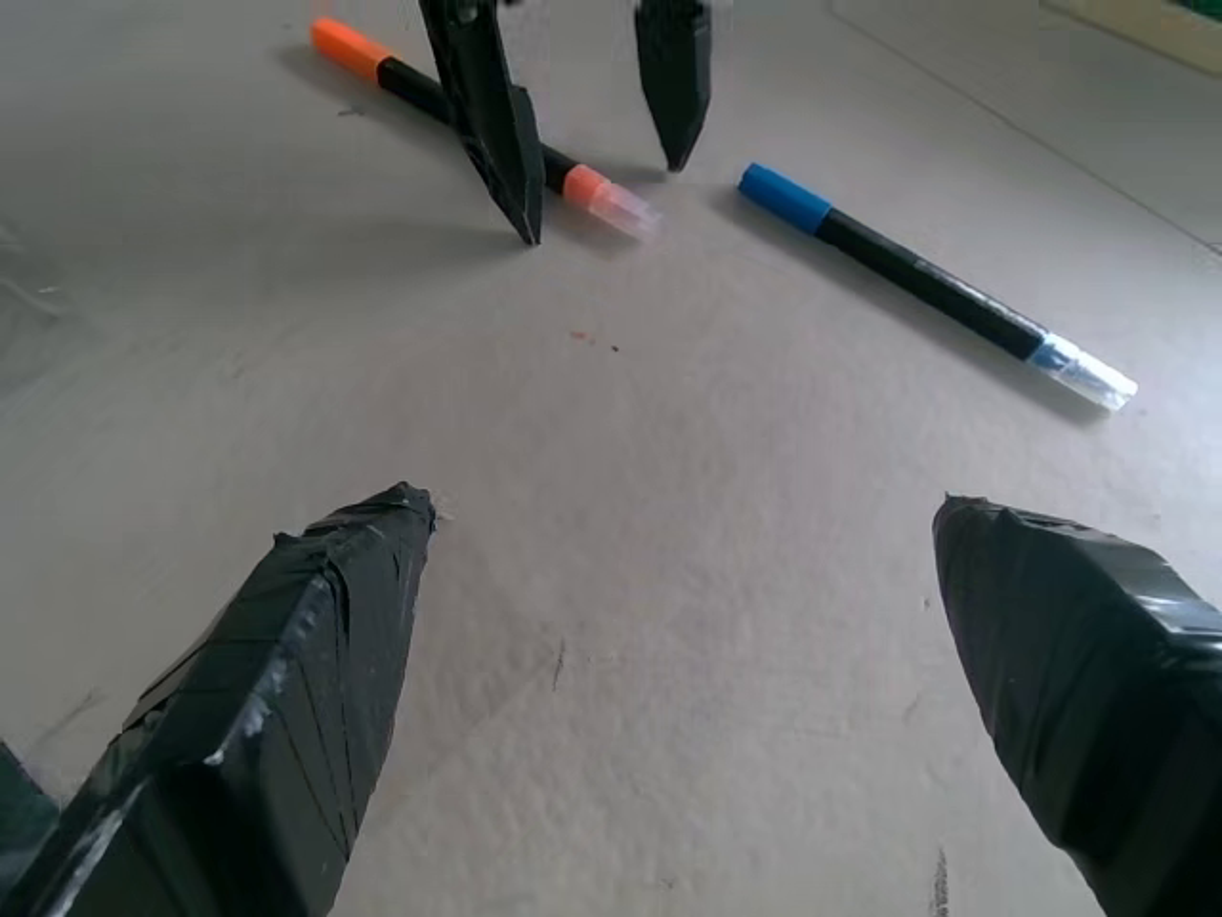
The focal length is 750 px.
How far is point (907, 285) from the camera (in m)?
0.246
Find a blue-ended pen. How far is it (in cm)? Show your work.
Position in the image: (1024, 339)
Opposite edges: (745, 176), (1126, 398)
Span in the image = √((1126 − 745)² + (398 − 176)²) = 441 px
True span ≈ 14.2 cm
Depth = focal length × true span ÷ span in the image = 750 × 14.2 ÷ 441 = 24.1 cm
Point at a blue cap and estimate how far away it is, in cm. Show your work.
Position in the image: (760, 186)
Opposite edges: (743, 175), (823, 220)
Span in the image = √((823 − 743)² + (220 − 175)²) = 92 px
True span ≈ 3.1 cm
Depth = focal length × true span ÷ span in the image = 750 × 3.1 ÷ 92 = 25.3 cm
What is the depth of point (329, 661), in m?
0.069
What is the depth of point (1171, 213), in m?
0.291
